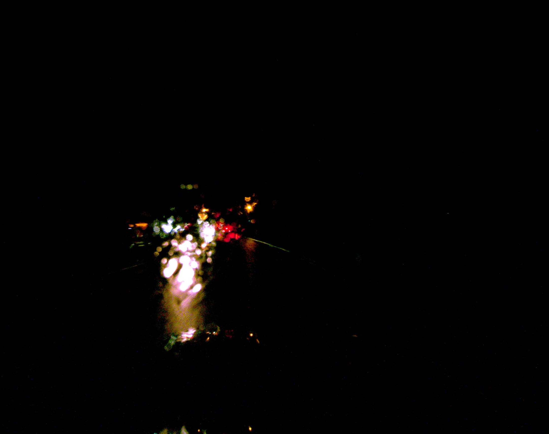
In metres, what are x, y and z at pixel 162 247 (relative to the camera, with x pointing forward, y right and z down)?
(25.85, -12.17, 3.26)

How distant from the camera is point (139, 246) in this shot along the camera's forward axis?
2541cm

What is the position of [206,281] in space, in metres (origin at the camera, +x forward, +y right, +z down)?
(7.38, -2.10, 1.95)

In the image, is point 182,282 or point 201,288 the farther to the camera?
point 182,282

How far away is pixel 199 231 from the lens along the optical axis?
1629 cm

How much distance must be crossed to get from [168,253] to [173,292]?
463 inches

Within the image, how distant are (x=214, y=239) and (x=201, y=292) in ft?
34.6

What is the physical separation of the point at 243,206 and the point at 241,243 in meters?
10.8

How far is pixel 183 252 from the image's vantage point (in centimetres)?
1587

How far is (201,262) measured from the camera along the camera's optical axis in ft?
52.7

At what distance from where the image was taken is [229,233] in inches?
2768

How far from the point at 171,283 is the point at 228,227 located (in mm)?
64265

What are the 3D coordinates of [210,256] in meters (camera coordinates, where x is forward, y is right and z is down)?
(16.24, -4.36, 2.63)

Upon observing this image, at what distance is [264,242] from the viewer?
98.1 feet

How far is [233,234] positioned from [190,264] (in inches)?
2175

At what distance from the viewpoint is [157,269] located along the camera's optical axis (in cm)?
1013

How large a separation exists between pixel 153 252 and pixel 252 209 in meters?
46.3

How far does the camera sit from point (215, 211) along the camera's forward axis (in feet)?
183

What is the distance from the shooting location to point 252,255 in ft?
51.3
